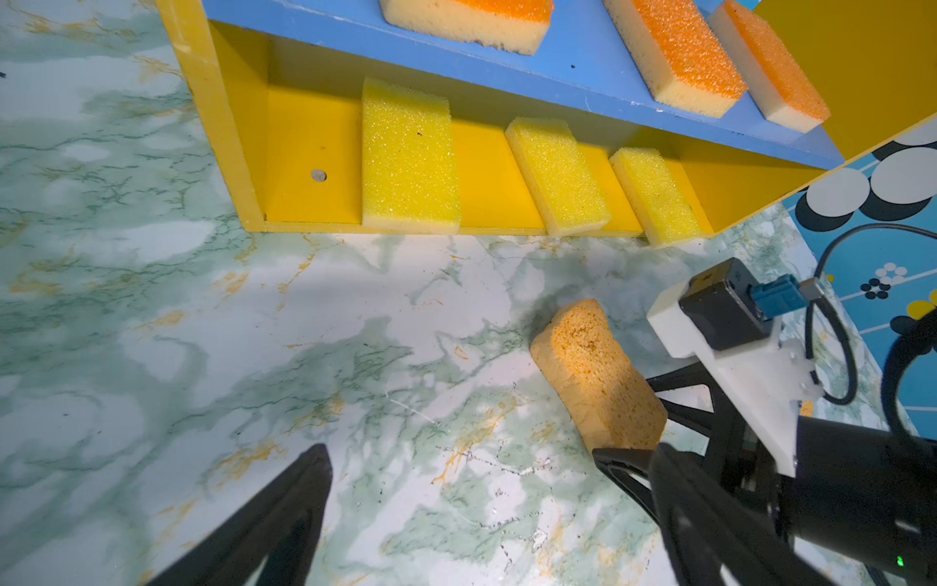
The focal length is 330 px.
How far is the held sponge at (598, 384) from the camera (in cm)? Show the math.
Actual size ≈ 6.1 cm
Edges: (564, 406), (631, 364)
Apparent size = √((631 - 564)² + (406 - 364)²) = 79 px
Distance = focal length × actual size / apparent size = 330 × 6.1 / 79 = 25.5 cm
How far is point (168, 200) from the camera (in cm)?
19.8
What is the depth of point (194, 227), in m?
0.199
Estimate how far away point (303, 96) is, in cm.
25.1
